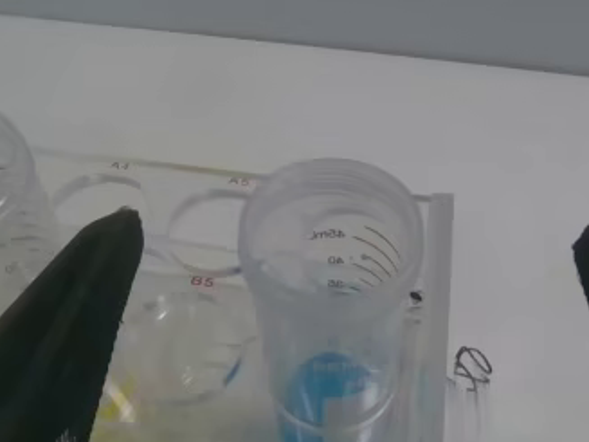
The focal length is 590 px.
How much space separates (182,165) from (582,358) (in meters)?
0.19

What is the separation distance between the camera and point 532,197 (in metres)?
0.27

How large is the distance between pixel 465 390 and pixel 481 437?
1.7 centimetres

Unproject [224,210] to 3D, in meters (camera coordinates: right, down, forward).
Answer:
(-0.031, -0.004, 0.265)

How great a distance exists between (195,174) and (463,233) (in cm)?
12.7

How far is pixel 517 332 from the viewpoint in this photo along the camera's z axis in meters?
0.22

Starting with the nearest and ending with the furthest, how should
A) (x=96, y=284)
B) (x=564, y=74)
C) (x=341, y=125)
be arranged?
(x=96, y=284) → (x=341, y=125) → (x=564, y=74)

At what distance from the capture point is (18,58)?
0.35 m

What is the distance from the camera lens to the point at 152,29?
0.36 meters

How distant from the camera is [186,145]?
0.967ft

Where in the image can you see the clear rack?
(431, 356)

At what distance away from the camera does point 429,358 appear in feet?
0.70

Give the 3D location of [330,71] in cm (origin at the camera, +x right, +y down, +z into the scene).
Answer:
(2.0, -8.3, 33.2)

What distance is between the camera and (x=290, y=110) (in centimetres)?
31.0

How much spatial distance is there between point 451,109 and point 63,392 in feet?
0.87

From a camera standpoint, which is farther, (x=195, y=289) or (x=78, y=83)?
(x=78, y=83)

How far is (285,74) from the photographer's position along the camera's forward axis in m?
0.33

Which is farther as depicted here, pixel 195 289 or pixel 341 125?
pixel 341 125
